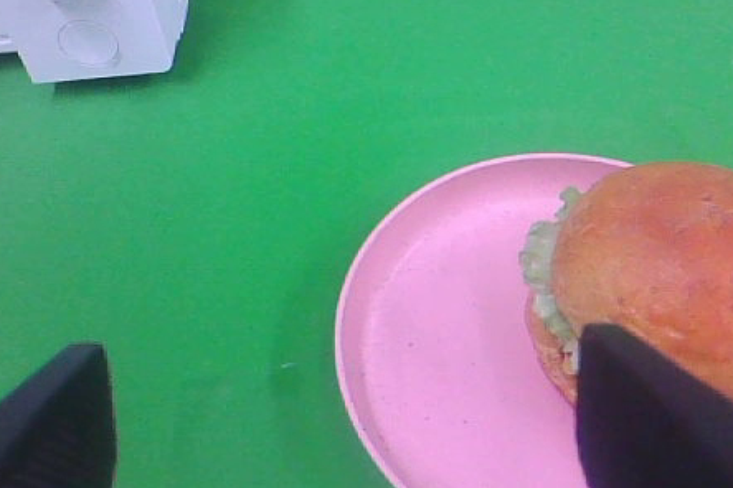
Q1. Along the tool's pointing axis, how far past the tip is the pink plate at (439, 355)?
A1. 9.0 inches

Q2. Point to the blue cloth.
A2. not visible

